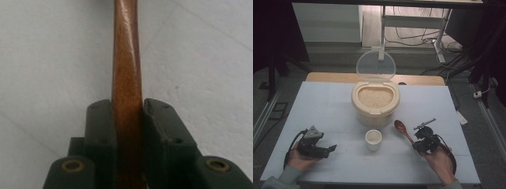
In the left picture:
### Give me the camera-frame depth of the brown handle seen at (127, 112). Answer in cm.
9.5 cm

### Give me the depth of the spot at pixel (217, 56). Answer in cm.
13.4 cm

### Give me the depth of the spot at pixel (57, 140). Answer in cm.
12.8 cm

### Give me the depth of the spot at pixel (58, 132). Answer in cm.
12.9 cm

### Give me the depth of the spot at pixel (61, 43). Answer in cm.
13.5 cm

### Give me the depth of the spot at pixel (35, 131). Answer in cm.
12.9 cm

